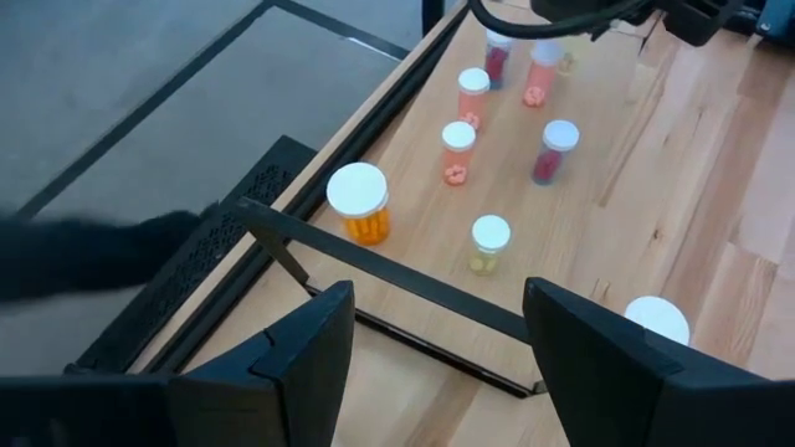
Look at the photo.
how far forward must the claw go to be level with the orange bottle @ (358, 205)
7.4 inches
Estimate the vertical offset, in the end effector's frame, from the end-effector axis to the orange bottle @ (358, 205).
down 1.2 inches
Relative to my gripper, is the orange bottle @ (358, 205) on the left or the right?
left
